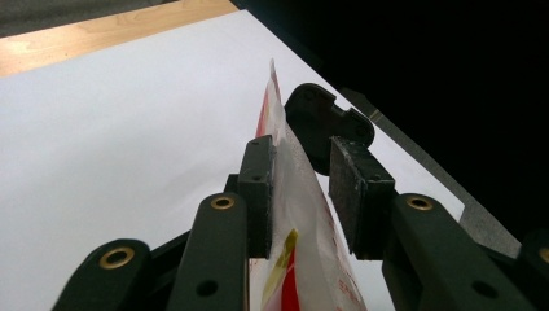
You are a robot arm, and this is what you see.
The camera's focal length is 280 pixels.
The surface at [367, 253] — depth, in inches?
around 3.3in
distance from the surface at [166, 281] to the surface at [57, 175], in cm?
around 27.0cm
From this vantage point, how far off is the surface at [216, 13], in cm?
around 51.0cm
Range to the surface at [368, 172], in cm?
around 8.1cm
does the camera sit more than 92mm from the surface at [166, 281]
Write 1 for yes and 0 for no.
0
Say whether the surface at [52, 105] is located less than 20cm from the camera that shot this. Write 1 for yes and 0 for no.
0
